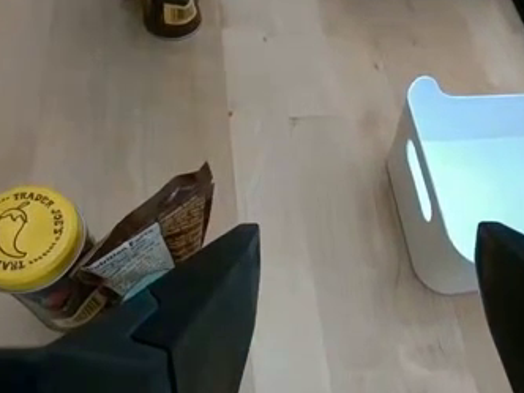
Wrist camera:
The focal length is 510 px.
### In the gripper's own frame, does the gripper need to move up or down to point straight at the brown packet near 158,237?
To aim directly at the brown packet near 158,237, the end effector must shift, in its own frame, down.

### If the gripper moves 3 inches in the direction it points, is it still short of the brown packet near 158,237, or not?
Yes

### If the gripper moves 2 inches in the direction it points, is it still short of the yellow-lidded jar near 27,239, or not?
Yes

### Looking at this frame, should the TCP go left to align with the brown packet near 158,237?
Yes

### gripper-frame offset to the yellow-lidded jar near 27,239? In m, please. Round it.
Move 0.14 metres to the left, 0.06 metres down and 0.10 metres forward.

